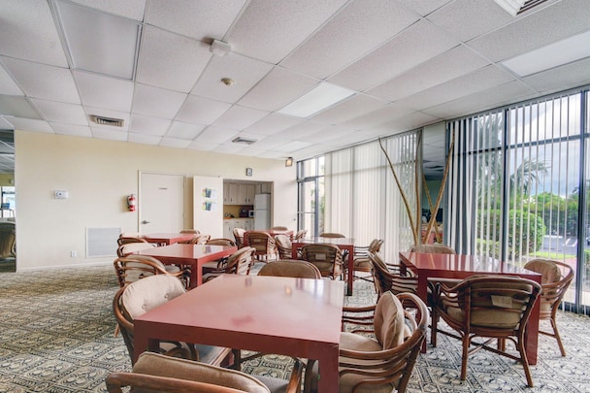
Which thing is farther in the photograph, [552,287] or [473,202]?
[473,202]

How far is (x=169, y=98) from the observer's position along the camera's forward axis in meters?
3.80

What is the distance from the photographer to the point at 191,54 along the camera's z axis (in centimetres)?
271

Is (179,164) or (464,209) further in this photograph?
(179,164)

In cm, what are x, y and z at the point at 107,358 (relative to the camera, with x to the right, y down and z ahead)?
(-164, 141, 237)

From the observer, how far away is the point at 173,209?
6990mm

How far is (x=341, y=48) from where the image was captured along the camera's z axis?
2.60 meters

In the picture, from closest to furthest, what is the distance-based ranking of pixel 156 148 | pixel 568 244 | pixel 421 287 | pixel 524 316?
pixel 524 316 < pixel 421 287 < pixel 568 244 < pixel 156 148

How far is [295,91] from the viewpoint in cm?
359

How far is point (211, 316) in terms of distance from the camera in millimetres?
1317

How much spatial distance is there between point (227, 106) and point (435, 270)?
3452mm

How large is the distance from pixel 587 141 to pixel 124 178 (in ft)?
26.7

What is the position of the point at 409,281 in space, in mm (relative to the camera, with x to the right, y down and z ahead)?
(1127, 838, 2737)

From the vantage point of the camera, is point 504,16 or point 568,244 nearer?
point 504,16

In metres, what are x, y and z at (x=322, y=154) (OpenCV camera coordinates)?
(0.78, -1.19, 7.82)

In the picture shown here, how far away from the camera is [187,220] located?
7168 millimetres

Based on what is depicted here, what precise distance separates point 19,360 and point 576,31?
5498mm

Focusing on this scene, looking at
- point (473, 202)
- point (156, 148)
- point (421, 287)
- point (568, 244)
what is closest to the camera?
point (421, 287)

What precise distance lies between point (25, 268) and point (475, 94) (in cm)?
852

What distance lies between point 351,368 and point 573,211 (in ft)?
12.7

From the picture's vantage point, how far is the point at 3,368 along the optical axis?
221 centimetres

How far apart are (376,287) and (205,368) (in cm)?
250

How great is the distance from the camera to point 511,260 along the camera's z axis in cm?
393
